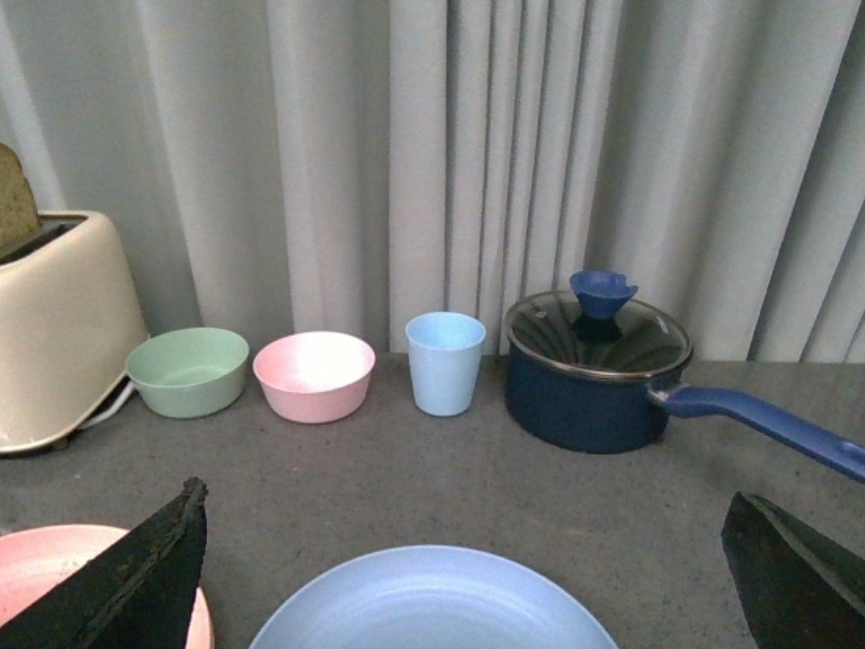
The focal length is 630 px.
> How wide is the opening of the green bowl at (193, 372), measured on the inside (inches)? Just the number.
4.3
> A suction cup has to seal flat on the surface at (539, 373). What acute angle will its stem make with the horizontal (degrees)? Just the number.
6
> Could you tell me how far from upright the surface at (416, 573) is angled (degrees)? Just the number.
52
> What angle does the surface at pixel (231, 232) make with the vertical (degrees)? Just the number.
1
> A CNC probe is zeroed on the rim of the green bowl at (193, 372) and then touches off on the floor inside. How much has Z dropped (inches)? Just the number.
1.4
